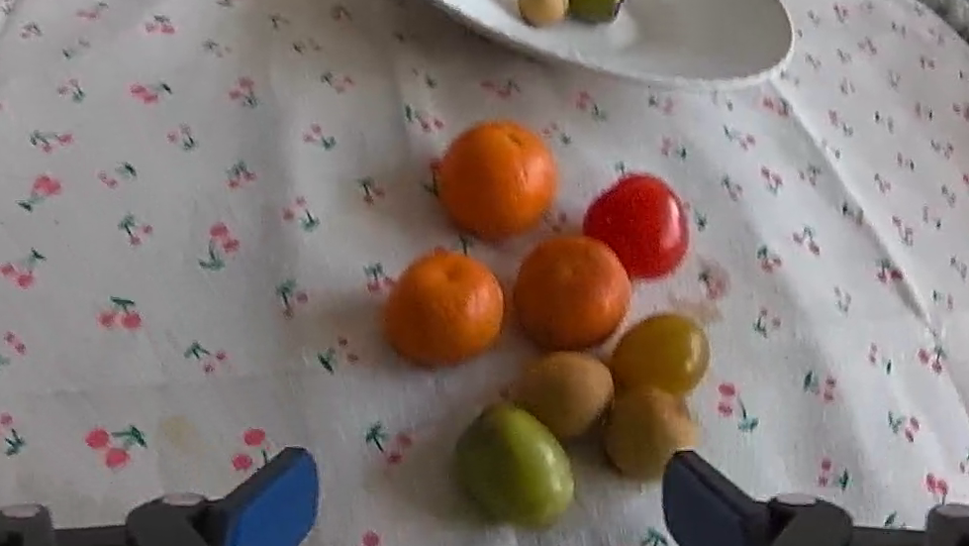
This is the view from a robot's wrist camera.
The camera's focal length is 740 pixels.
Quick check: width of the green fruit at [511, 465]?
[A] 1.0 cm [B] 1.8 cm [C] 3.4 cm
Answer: [C] 3.4 cm
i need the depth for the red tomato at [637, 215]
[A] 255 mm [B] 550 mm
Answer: [A] 255 mm
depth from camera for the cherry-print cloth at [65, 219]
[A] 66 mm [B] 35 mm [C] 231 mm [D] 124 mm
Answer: [C] 231 mm
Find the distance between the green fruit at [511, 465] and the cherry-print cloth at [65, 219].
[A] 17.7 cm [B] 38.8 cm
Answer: [A] 17.7 cm
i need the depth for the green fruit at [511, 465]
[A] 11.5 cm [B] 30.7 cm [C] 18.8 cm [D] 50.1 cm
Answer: [C] 18.8 cm
